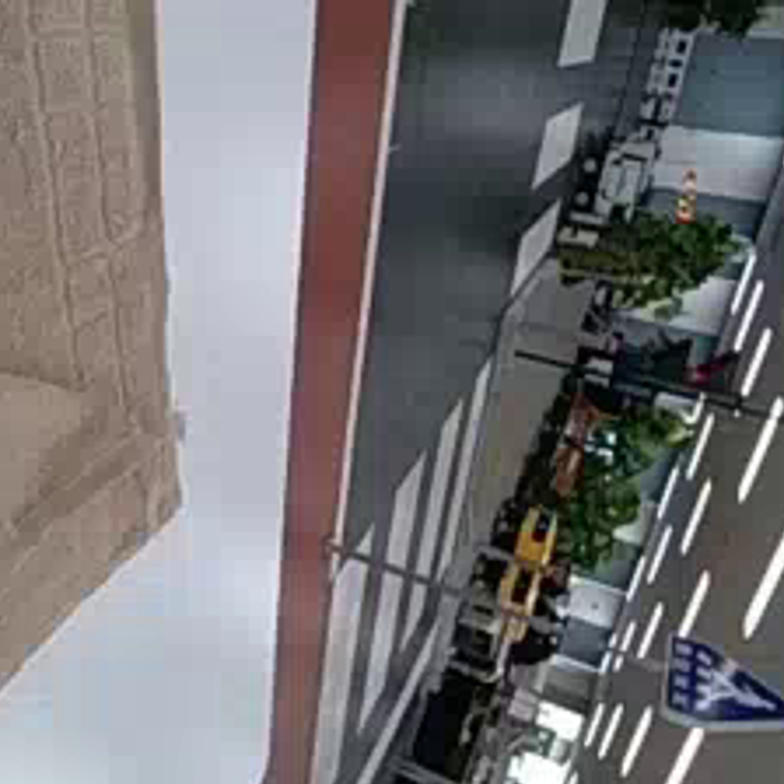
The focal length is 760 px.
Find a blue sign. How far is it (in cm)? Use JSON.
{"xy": [719, 698], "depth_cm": 293.8}
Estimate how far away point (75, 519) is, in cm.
38.4
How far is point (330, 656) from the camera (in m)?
4.43
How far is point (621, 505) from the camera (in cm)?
1102.0
